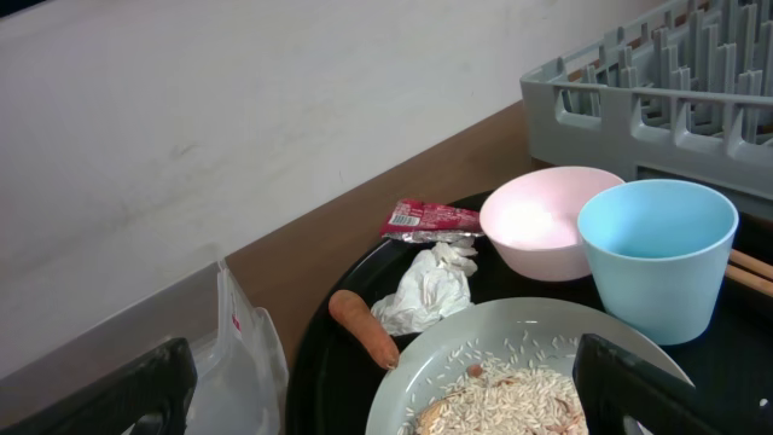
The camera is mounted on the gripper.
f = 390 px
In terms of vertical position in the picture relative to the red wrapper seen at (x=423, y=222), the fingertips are further down.
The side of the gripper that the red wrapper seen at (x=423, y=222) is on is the right.
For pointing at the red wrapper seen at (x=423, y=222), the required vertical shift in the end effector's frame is down.
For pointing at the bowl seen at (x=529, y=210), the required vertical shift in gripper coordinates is down.
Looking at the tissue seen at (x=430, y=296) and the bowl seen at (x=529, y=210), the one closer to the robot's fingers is the tissue.
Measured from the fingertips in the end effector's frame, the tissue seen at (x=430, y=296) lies 4 centimeters to the right, 13 centimeters down and 20 centimeters forward.
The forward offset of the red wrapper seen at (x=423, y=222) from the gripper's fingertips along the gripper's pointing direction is 31 centimeters.
